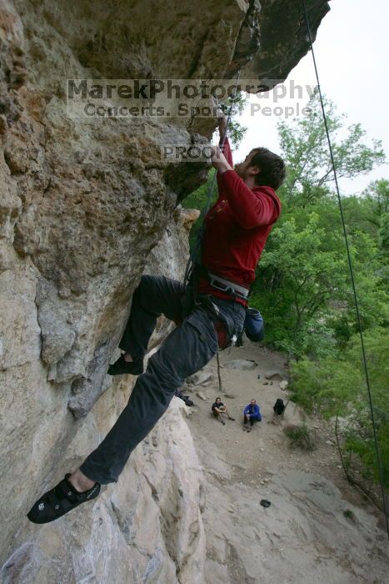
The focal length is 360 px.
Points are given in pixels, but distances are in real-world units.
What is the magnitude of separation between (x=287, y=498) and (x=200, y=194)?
1303 centimetres

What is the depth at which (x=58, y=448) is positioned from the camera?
2.81 m

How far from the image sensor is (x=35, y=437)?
234 cm

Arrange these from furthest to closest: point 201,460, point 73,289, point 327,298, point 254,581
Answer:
point 327,298
point 201,460
point 254,581
point 73,289

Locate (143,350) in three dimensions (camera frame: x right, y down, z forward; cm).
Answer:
(-50, 57, 356)

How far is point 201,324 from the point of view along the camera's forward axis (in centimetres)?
282

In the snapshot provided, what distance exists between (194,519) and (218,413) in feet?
22.9

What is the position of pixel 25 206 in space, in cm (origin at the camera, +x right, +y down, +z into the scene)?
(-89, -45, 192)

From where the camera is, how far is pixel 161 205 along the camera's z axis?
2.75 meters

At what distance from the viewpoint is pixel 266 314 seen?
18.1 metres

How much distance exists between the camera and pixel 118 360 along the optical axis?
351 cm

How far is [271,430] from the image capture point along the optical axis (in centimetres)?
1266

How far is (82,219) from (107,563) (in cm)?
347

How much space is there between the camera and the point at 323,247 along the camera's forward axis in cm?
1739

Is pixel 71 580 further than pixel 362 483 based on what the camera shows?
No

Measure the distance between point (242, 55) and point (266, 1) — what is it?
0.98m

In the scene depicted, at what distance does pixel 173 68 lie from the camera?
273cm

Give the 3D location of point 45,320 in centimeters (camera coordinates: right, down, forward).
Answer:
(-89, 17, 216)

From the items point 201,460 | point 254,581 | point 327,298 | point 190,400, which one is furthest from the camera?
point 327,298

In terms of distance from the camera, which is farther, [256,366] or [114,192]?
[256,366]

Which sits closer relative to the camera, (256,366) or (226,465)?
(226,465)

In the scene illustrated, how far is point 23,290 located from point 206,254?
5.02 ft

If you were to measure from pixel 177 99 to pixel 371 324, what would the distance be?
48.0 feet
